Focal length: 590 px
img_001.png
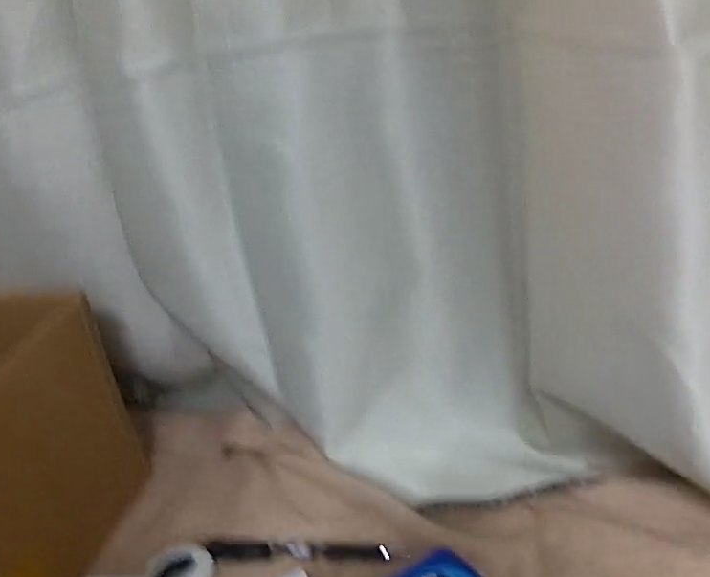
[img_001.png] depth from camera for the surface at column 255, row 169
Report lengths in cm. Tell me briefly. About 34.5 centimeters from the camera.
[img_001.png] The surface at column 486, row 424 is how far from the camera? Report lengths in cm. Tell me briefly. About 39.7 centimeters.
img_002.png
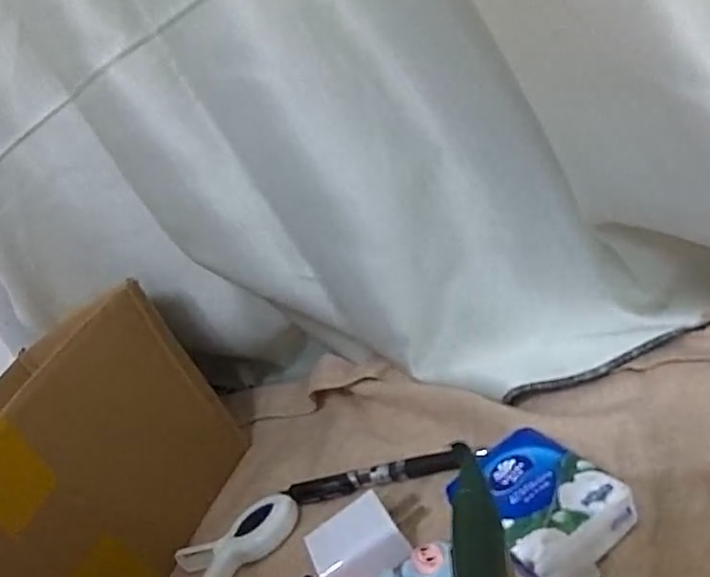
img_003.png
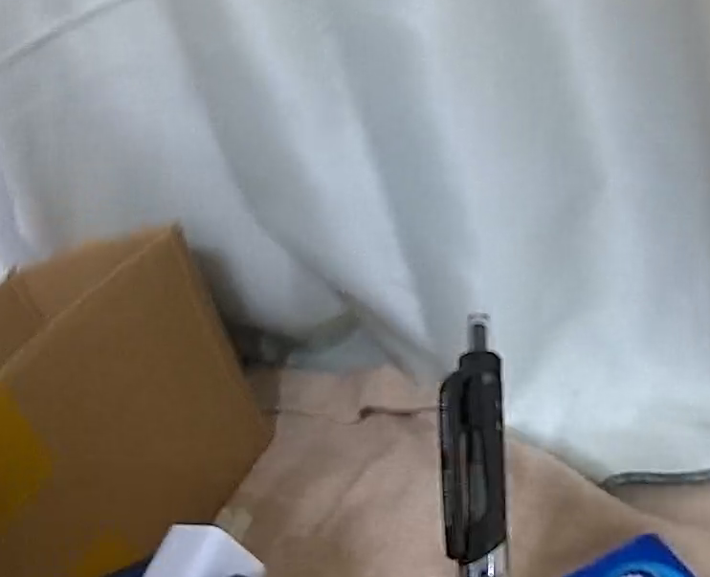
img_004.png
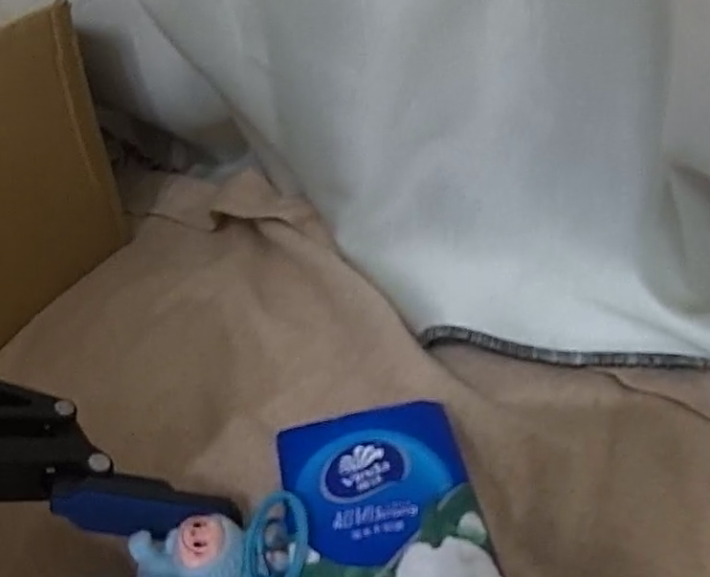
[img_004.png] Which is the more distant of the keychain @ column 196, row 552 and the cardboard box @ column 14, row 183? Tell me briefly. the cardboard box
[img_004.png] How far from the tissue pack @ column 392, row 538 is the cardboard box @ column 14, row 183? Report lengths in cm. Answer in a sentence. It's about 27.8 centimeters.
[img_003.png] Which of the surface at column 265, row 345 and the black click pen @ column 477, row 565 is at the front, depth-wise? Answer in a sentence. That would be the black click pen @ column 477, row 565.
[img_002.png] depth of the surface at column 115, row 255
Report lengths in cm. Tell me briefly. Around 43.9 centimeters.
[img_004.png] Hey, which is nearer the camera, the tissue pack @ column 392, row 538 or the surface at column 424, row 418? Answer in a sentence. Pretty sure it's the tissue pack @ column 392, row 538.
